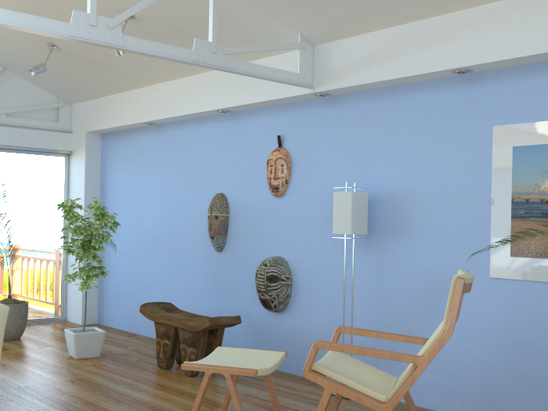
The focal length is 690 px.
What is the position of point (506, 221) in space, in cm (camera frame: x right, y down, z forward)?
(141, 10, 426)

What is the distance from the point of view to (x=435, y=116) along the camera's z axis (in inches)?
184

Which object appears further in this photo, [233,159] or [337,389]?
[233,159]

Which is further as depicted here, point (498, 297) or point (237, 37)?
point (237, 37)

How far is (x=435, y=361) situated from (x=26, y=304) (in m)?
4.16

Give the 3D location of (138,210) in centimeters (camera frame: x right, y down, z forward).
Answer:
(-144, 6, 737)

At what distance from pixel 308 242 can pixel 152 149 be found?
2455mm

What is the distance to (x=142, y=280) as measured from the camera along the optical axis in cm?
728

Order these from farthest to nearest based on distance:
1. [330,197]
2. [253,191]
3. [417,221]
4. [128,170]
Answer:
[128,170]
[253,191]
[330,197]
[417,221]

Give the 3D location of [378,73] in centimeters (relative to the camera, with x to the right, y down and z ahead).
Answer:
(71, -90, 478)

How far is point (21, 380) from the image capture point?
16.8 ft

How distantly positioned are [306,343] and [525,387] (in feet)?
5.99

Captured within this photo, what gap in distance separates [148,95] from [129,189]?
115cm

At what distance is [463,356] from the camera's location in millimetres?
4458

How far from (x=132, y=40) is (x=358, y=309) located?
8.11 feet

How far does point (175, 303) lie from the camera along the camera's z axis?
6.82 m

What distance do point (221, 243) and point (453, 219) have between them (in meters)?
2.38

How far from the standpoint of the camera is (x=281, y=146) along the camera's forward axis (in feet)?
18.9

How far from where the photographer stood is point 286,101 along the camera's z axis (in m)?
5.63

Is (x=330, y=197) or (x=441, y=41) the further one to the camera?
(x=330, y=197)

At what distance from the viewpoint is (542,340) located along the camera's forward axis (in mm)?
4078

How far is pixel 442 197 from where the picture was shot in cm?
461

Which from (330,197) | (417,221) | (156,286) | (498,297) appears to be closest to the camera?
(498,297)
